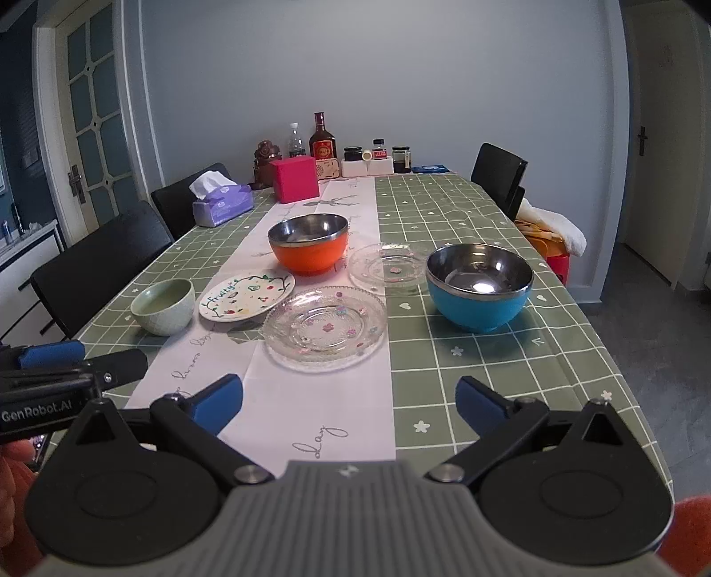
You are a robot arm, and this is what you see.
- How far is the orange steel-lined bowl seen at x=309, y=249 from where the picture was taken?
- Around 482 mm
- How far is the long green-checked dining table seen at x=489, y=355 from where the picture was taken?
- Around 336 mm
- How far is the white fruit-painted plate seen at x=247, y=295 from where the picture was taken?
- Around 481 mm
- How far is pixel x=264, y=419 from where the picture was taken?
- Around 293 mm
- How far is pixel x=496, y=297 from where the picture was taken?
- Around 310 mm
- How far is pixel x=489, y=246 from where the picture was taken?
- Around 404 mm
